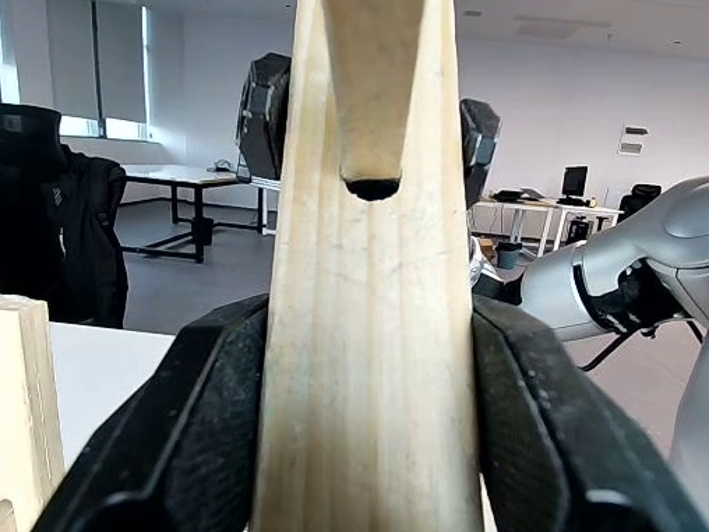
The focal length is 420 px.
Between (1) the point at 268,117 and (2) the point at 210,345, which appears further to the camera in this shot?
(1) the point at 268,117

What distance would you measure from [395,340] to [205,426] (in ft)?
0.115

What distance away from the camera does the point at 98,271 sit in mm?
1016

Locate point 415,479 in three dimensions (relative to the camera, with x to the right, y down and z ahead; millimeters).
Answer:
(10, 36, 70)

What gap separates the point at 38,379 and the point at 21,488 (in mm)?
51

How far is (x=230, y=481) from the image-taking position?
6.6 centimetres

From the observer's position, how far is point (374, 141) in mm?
78

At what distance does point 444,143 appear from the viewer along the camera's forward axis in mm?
91

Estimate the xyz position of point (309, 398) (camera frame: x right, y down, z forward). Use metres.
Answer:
(-0.008, 0.024, 0.074)

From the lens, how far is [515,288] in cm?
36.1

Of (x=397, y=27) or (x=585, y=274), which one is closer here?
(x=397, y=27)

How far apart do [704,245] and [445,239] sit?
28.2 centimetres

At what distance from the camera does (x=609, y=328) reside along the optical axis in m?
0.327

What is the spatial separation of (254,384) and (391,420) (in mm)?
26

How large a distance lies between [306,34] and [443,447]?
9.9 cm

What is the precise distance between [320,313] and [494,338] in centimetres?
3.2

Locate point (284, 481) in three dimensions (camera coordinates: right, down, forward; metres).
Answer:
(-0.012, 0.036, 0.070)

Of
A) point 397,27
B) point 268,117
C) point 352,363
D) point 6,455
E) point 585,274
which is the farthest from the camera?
point 585,274

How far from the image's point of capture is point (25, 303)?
0.185 metres

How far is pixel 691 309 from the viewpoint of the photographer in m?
0.293

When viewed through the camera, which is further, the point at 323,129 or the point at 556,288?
the point at 556,288

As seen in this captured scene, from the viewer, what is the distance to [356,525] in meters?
0.068

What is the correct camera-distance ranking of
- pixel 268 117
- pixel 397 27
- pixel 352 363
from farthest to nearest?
pixel 268 117, pixel 352 363, pixel 397 27
